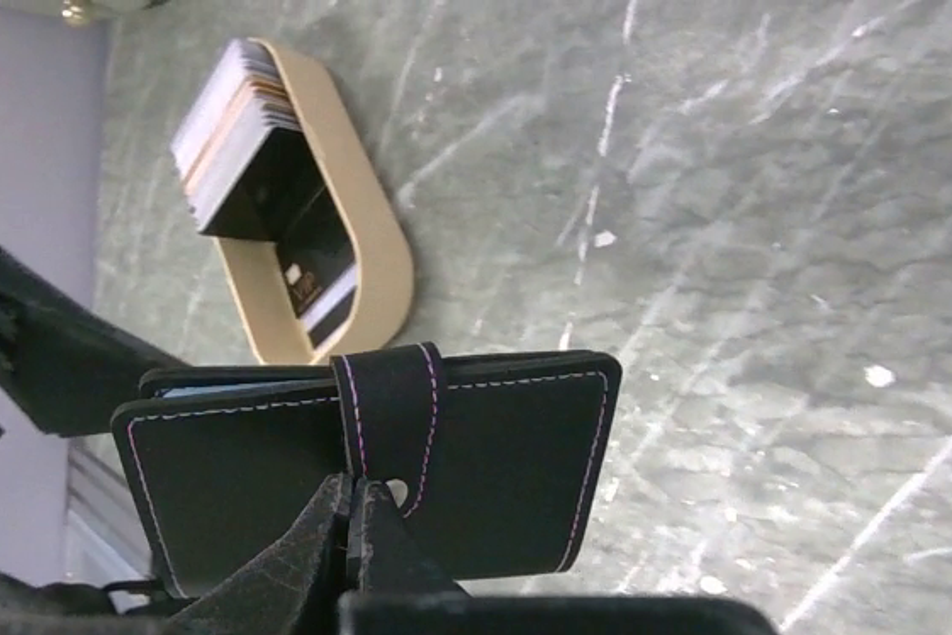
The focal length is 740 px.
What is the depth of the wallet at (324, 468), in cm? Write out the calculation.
Real size ~ 10.2 cm
Edges: (127, 481), (603, 451)
Size in the image = sqrt((603 - 127)**2 + (481 - 451)**2) = 477 px
Distance from the camera = focal length * real size / size in the image = 740 * 10.2 / 477 = 15.8 cm
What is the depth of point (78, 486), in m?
0.72
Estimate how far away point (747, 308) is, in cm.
26.2
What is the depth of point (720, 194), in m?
0.27
